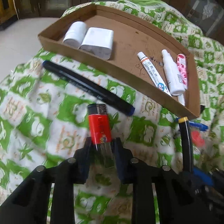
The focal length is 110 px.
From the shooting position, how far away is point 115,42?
177mm

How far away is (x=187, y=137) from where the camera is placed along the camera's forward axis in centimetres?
10.5

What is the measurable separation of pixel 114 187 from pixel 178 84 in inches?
7.23

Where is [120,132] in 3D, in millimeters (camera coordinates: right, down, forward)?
(10, 26, 132)

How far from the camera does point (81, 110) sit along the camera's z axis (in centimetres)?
12.6

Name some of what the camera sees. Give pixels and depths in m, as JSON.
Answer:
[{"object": "tray", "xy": [91, 57], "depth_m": 0.125}, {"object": "black marker", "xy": [87, 86], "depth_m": 0.130}, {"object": "red lighter", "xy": [99, 127], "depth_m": 0.111}]

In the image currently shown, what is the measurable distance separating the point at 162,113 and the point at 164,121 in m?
0.01

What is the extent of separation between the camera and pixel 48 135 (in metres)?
0.10

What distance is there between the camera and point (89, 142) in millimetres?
105

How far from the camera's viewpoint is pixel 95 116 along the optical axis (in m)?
0.11

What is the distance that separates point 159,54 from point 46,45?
0.23 metres

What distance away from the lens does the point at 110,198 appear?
105 mm

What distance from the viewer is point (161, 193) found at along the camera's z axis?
0.05 m

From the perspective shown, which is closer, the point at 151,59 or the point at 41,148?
the point at 41,148

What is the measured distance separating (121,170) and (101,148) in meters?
0.04

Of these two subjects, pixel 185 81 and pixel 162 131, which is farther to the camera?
pixel 185 81

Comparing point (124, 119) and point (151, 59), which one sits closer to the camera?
point (124, 119)

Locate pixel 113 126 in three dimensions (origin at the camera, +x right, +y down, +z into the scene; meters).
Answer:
(0.002, 0.018, 0.132)
